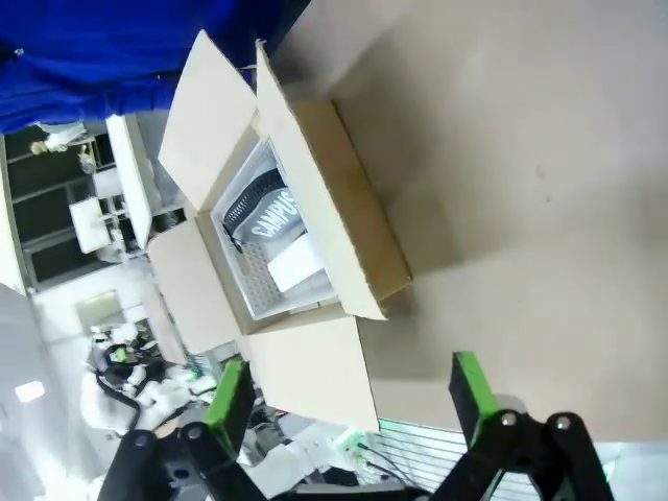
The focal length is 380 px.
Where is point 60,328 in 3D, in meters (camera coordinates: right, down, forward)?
(-4.484, 1.120, 4.919)

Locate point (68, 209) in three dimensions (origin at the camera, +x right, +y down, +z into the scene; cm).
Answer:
(-449.8, -85.1, 520.2)

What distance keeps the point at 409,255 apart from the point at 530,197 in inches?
6.62

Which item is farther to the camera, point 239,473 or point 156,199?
point 156,199

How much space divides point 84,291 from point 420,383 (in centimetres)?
634.9

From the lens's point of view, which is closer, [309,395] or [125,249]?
[309,395]

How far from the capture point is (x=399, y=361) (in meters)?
0.511

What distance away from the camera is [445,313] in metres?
0.415

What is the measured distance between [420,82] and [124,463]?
14.65 inches

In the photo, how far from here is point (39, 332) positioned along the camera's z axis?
469.3 cm

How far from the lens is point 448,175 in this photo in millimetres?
352

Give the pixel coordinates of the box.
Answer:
(360, 240)

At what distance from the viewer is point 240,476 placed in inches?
3.24

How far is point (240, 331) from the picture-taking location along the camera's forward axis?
656 millimetres

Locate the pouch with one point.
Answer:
[273,218]

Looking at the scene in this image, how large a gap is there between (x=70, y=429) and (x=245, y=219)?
6571 mm

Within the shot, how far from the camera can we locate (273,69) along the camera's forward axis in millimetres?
506

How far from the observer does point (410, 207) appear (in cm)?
40.4

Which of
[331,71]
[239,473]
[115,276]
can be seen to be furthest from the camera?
[115,276]
